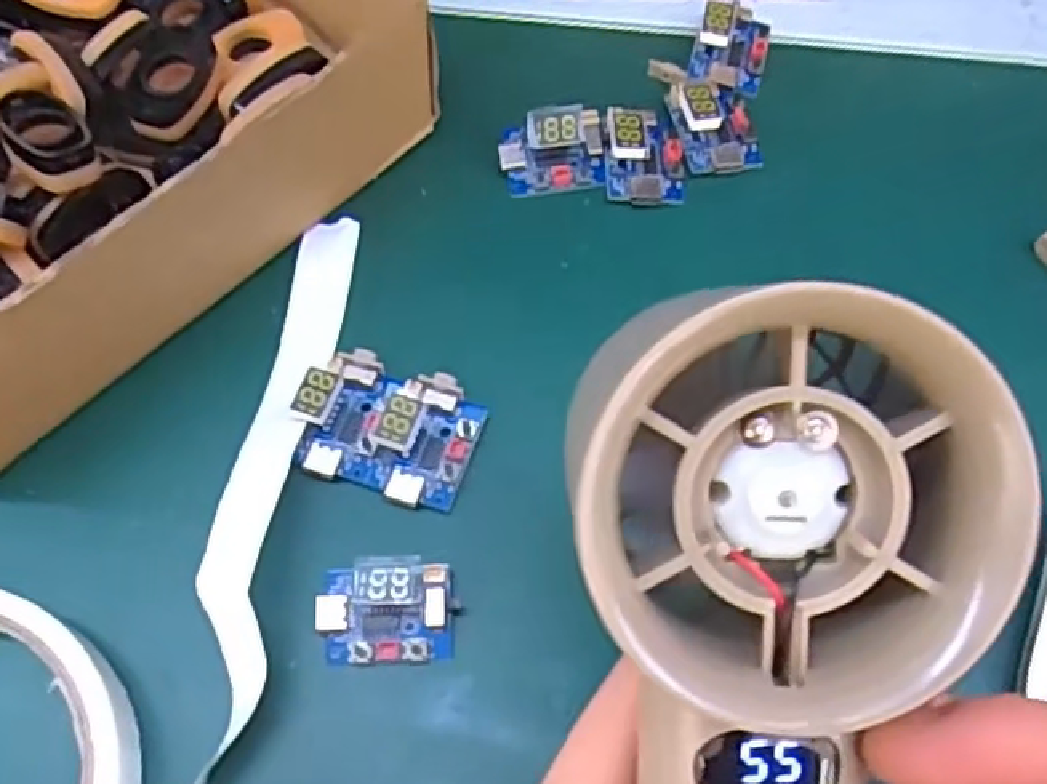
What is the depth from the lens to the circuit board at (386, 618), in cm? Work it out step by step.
Opposite edges: (314, 609), (459, 609)
Actual size parallel to the image plane ≈ 3.4 cm
Apparent size = 459 - 314 = 145 px
Focal length ≈ 990 px
Distance from the camera = focal length × actual size / apparent size = 990 × 3.4 / 145 = 23.2 cm
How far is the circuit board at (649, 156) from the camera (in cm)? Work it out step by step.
Opposite edges: (644, 109), (644, 206)
Actual size parallel to the image plane ≈ 2.7 cm
Apparent size = 206 - 109 = 97 px
Distance from the camera = focal length × actual size / apparent size = 990 × 2.7 / 97 = 27.6 cm
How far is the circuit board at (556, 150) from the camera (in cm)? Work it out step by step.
Opposite edges: (497, 150), (604, 150)
Actual size parallel to the image plane ≈ 3.0 cm
Apparent size = 604 - 497 = 107 px
Distance from the camera = focal length × actual size / apparent size = 990 × 3.0 / 107 = 27.8 cm
